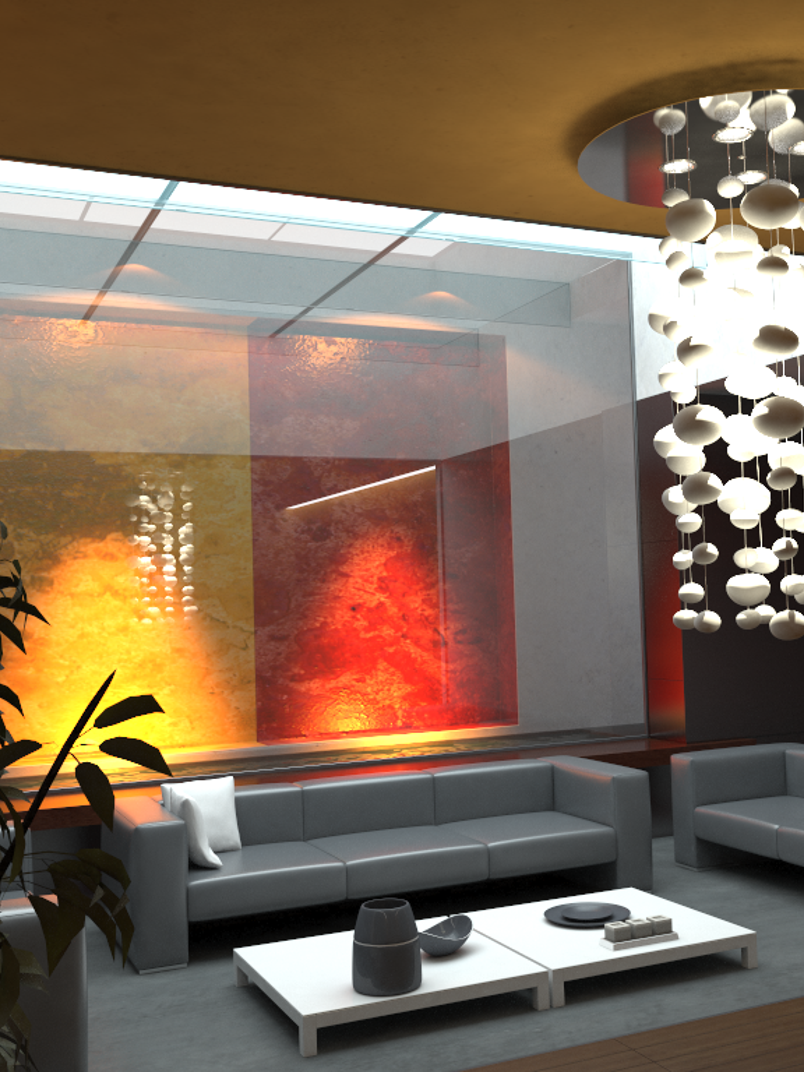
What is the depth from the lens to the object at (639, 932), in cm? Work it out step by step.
Opposite edges: (601, 939), (672, 925)
Real size across the view ≈ 30.4 cm
Size in the image = √((672 − 601)² + (939 − 925)²) = 72 px
Focal length ≈ 1240 px
Depth = focal length × real size / size in the image = 1240 × 30.4 / 72 = 523.6 cm
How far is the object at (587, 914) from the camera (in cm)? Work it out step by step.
Opposite edges: (543, 914), (630, 914)
Real size across the view ≈ 39.6 cm
Size in the image = 630 − 543 = 87 px
Depth = focal length × real size / size in the image = 1240 × 39.6 / 87 = 564.4 cm
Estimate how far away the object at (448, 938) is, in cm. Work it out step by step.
Opposite edges: (421, 948), (471, 921)
Real size across the view ≈ 23.9 cm
Size in the image = √((471 − 421)² + (948 − 921)²) = 57 px
Depth = focal length × real size / size in the image = 1240 × 23.9 / 57 = 519.9 cm
